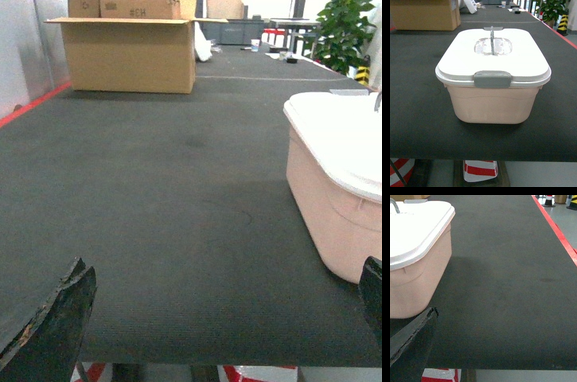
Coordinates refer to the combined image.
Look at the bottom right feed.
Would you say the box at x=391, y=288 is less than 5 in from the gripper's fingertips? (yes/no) no
